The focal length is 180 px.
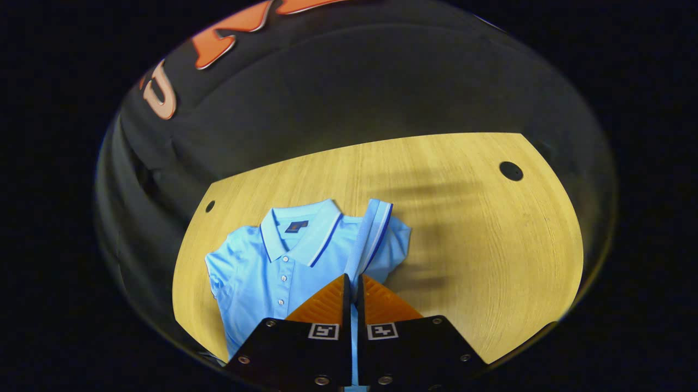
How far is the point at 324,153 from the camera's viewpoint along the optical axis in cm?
40.7

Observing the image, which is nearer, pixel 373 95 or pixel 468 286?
pixel 468 286

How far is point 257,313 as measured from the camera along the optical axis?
0.619 ft

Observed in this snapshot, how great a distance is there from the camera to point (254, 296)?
213 millimetres

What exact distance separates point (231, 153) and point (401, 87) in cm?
47.3

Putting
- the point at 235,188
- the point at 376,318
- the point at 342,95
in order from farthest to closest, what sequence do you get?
the point at 235,188 > the point at 342,95 > the point at 376,318

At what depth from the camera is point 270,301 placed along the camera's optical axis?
20.4cm

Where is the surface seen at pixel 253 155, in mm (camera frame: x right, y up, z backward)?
(-268, 131, -428)

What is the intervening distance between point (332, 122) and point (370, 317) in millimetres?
356

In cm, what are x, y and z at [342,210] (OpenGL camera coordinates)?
(-1.1, -2.6, -28.1)

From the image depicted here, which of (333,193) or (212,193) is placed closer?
(333,193)

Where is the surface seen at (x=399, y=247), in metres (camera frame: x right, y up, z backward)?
(0.062, -0.071, -0.200)

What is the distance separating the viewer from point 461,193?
22.7cm

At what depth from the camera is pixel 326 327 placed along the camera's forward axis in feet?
0.201

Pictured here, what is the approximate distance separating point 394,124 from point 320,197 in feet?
0.729

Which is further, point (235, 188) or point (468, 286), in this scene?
point (235, 188)

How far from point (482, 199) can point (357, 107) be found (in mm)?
277

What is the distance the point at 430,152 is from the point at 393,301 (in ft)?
0.996

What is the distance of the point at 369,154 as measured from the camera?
0.352m

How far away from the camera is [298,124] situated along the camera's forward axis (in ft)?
1.094

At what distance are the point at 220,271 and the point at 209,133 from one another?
396 mm

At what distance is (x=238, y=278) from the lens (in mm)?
243

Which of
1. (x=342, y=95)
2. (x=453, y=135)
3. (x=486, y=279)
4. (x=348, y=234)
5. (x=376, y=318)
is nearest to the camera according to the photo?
(x=376, y=318)
